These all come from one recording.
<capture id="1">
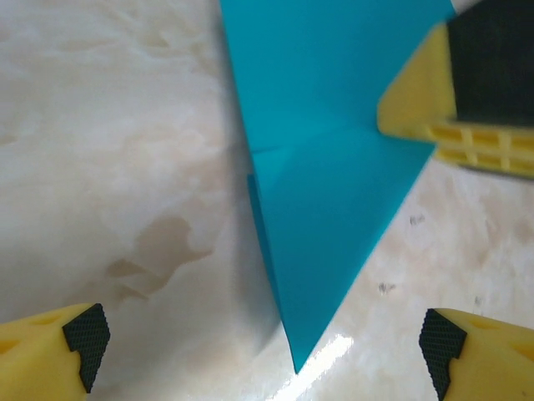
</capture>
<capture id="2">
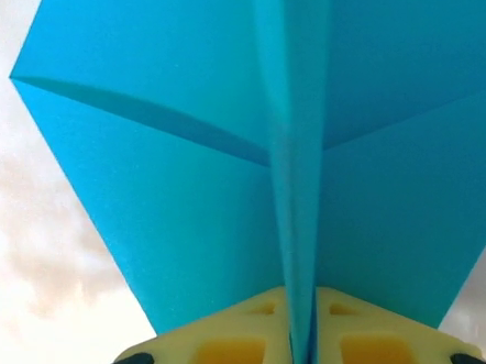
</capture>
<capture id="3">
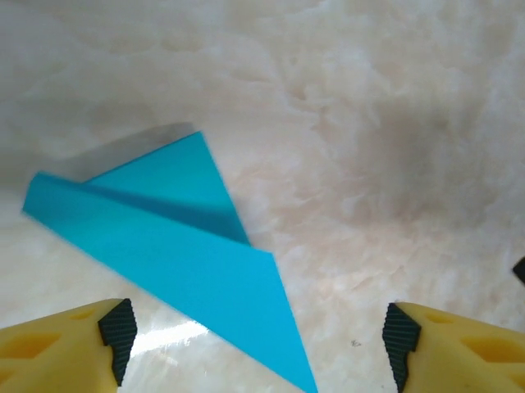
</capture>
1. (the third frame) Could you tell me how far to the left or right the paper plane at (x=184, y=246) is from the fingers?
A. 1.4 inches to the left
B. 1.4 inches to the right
A
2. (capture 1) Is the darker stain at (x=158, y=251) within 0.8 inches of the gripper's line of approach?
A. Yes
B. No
B
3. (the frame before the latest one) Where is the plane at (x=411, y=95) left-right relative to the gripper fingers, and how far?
0.7 inches to the right
